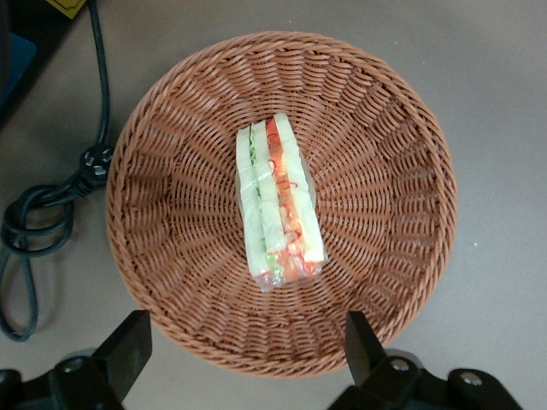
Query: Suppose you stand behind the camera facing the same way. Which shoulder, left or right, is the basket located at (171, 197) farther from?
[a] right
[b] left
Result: a
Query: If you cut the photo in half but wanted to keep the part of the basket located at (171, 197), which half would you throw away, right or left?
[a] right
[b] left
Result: a
